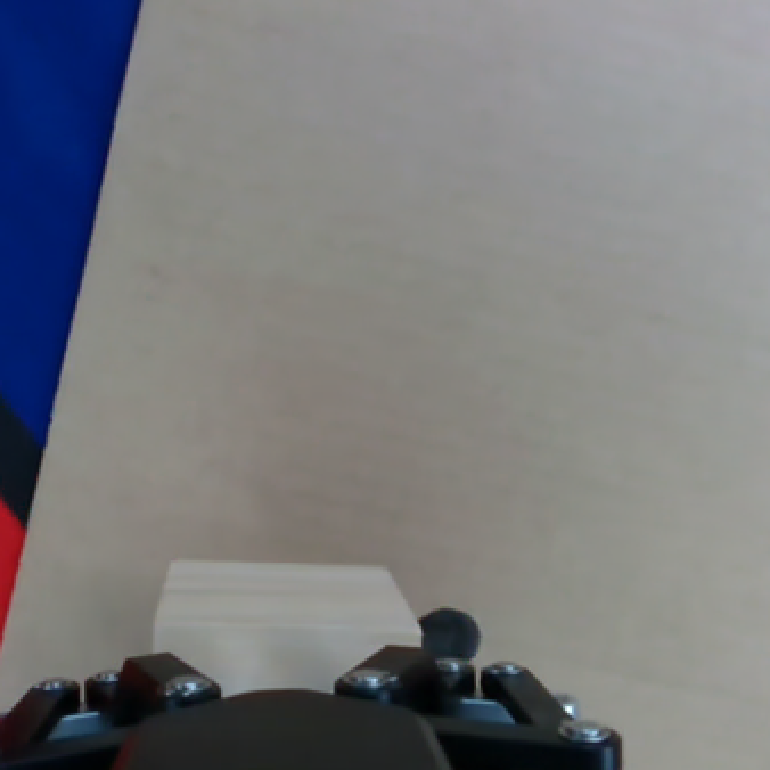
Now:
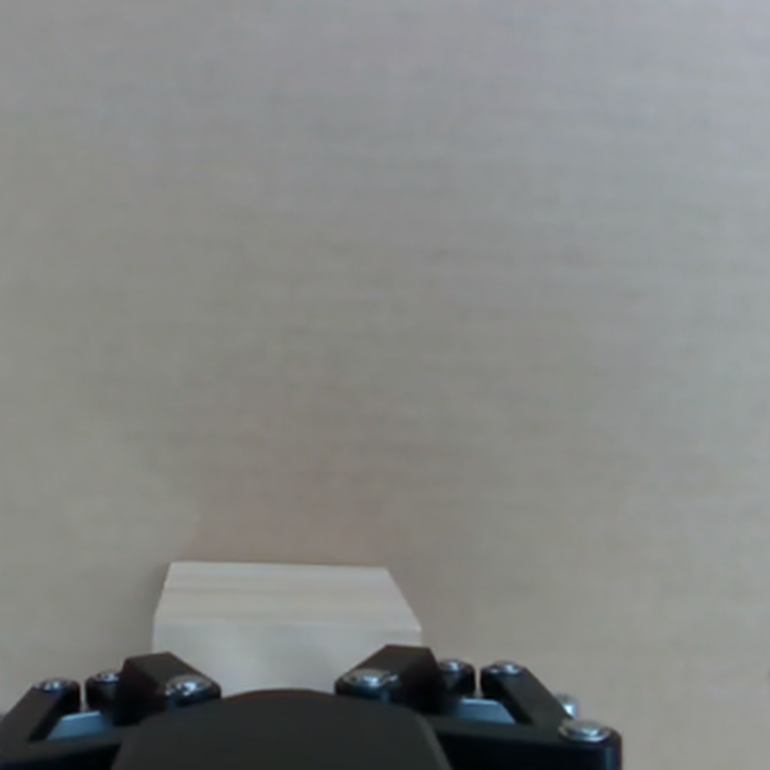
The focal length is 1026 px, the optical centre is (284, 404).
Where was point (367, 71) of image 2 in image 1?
[623, 144]
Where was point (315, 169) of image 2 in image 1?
[559, 221]
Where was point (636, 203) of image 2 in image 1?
out of view
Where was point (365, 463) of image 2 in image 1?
[550, 490]
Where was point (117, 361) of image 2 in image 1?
[351, 356]
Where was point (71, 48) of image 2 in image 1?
[370, 74]
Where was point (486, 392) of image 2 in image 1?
[669, 448]
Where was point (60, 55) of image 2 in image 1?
[358, 78]
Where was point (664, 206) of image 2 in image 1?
out of view
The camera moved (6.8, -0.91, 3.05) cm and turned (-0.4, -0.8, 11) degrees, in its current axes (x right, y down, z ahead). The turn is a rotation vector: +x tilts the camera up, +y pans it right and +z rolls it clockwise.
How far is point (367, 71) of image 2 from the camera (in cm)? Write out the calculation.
Match in image 1: (623, 144)
Lens distortion: small
Without the rotation = (623, 144) rotated by (0.4, 0.8, -11) degrees = (583, 74)
Parallax in x = 583 − 367 = 216 px
Pixels from centre = 583 − 284 = 299 px
Depth = (focal length × move right − pixels from centre × move ahead) ÷ parallax = (1026 × 6.8 − 299 × 3.05) ÷ 216 = (6976.8 − 911.95) ÷ 216 = 6064.85 ÷ 216 = 28.1 cm
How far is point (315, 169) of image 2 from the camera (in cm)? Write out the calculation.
Match in image 1: (559, 221)
Lens distortion: small
Without the rotation = (559, 221) rotated by (0.4, 0.8, -11) degrees = (534, 162)
Parallax in x = 534 − 315 = 219 px
Pixels from centre = 534 − 284 = 250 px
Depth = (focal length × move right − pixels from centre × move ahead) ÷ parallax = (1026 × 6.8 − 250 × 3.05) ÷ 219 = (6976.8 − 762.5) ÷ 219 = 6214.3 ÷ 219 = 28.4 cm
